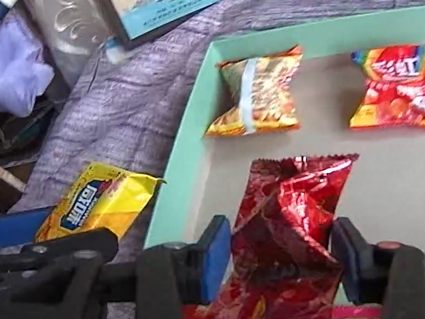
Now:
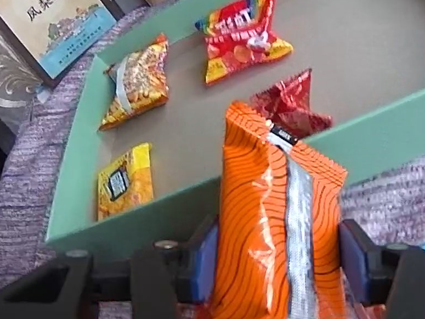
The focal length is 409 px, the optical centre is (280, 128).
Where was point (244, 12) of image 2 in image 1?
[409, 60]
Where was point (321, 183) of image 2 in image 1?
out of view
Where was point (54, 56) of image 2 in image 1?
[139, 15]
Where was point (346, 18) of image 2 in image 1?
out of view
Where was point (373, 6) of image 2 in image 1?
out of view
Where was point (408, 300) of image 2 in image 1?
on the gripper
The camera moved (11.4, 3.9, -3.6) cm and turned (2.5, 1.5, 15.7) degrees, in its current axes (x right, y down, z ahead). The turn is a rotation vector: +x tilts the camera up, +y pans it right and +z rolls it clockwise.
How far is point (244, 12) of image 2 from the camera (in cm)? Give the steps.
Match in image 1: (409, 60)
Lens distortion: too large to triangulate
Estimated depth ≈ 36.7 cm
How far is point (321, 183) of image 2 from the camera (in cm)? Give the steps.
Match in image 1: out of view, so can't triangulate
Estimated depth ≈ 13.4 cm
